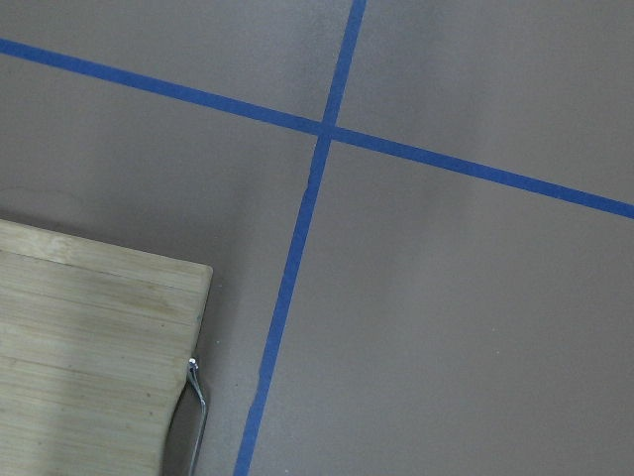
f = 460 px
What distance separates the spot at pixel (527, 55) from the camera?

The camera is 35.8 cm from the spot at pixel (527, 55).

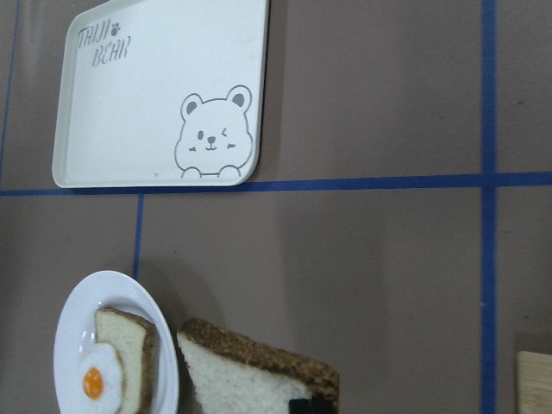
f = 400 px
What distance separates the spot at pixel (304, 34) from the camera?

The camera is 40.5 cm from the spot at pixel (304, 34).

